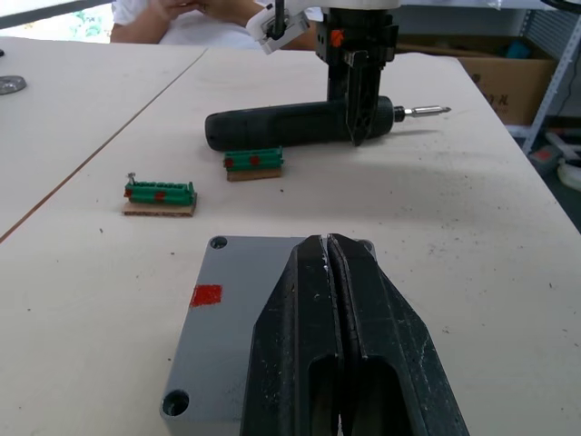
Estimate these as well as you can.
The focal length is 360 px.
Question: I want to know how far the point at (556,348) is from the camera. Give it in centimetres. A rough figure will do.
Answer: Around 18 centimetres.

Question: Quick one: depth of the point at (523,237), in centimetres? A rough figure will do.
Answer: Around 24 centimetres.

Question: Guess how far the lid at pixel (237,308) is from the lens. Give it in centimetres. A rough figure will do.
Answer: Around 13 centimetres.

